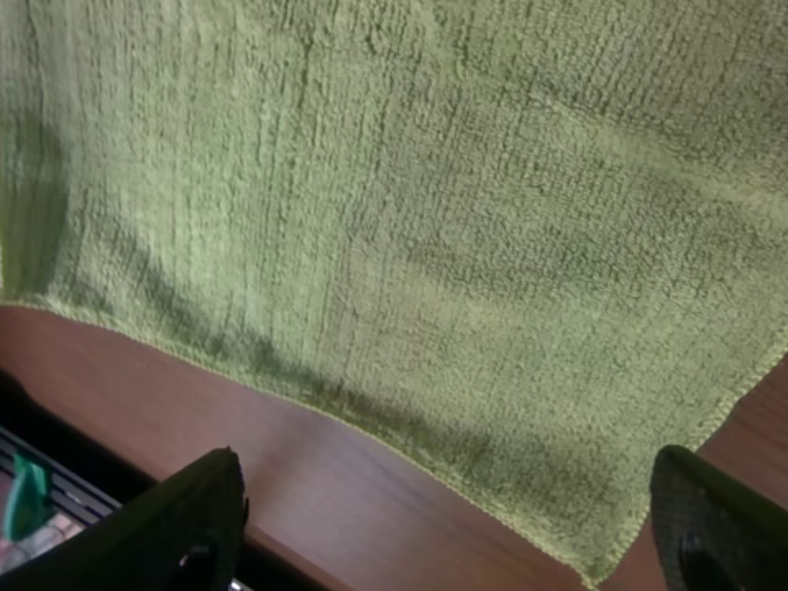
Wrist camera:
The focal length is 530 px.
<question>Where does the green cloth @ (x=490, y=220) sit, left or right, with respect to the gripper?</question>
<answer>right</answer>
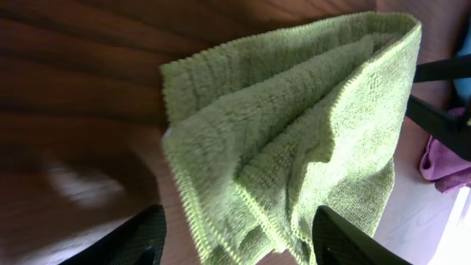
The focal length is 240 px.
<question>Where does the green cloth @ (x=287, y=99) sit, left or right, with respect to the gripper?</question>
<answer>right</answer>
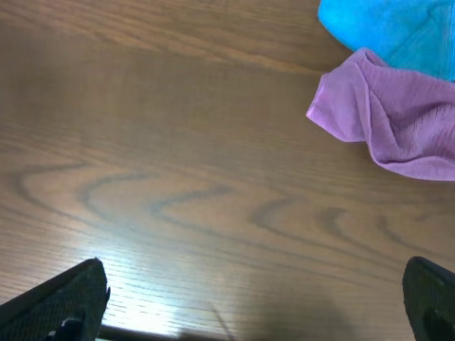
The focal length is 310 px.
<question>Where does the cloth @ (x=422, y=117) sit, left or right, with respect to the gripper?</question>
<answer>right</answer>
